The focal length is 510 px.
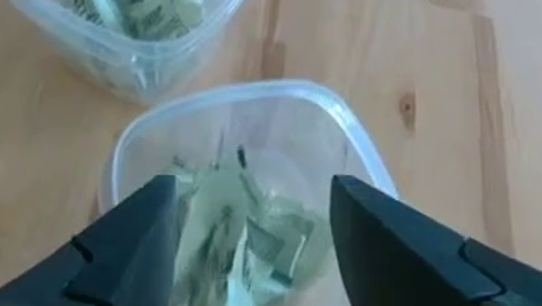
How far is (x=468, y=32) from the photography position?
27.7 cm

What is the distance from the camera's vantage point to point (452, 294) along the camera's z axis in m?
0.068

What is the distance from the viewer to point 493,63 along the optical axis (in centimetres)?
27.1

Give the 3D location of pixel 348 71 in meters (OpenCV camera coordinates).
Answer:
(0.037, -0.039, 0.249)

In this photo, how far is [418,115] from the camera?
0.248 m

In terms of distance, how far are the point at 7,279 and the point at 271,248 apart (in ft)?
0.317

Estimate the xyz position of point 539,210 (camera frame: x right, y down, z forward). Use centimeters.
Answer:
(11.8, 2.5, 24.2)

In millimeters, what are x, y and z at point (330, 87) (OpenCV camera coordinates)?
(27, -31, 242)

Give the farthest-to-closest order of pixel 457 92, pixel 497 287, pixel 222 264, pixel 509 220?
pixel 457 92
pixel 509 220
pixel 222 264
pixel 497 287

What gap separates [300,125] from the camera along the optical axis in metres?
0.176

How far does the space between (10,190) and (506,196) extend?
21.1 centimetres

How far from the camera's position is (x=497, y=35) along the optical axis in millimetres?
280

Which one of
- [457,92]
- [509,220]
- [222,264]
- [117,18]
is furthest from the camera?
[457,92]

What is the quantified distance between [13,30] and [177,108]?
0.110m

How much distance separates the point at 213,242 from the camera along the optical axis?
0.150 m

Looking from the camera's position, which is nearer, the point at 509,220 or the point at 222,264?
the point at 222,264

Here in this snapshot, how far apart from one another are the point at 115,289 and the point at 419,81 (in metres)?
0.222

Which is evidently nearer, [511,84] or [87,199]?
[87,199]

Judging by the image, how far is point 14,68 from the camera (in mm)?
209

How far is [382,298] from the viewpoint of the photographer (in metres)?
0.087

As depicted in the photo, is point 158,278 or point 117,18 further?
point 117,18

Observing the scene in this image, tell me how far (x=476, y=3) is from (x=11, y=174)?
0.817 feet

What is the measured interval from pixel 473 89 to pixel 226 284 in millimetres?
176
